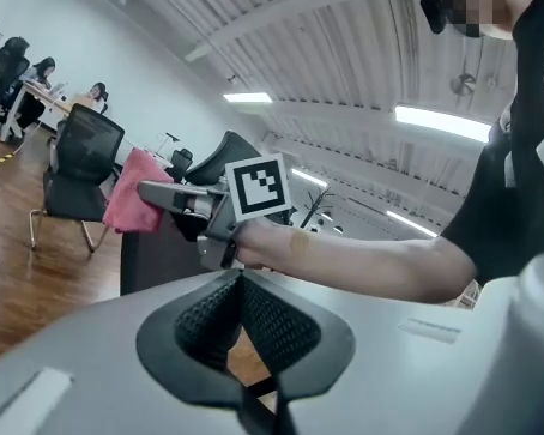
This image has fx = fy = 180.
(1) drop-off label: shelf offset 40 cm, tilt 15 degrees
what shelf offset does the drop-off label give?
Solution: 40 cm
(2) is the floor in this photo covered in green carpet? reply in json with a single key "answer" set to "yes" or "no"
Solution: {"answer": "no"}
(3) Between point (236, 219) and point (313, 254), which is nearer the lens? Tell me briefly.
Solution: Point (236, 219).
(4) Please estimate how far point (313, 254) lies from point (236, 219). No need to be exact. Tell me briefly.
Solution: Just about 0.1 m.
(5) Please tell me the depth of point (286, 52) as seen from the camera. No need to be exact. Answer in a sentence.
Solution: It's about 1.8 m away.
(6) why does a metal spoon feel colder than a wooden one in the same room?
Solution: metal conducts heat away from your hand faster than wood does.
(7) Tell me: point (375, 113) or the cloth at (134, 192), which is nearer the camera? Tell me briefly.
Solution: Going with the cloth at (134, 192).
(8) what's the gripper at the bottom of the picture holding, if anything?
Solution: nothing, it looks empty
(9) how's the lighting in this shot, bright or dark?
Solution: bright, lit by ceiling lights
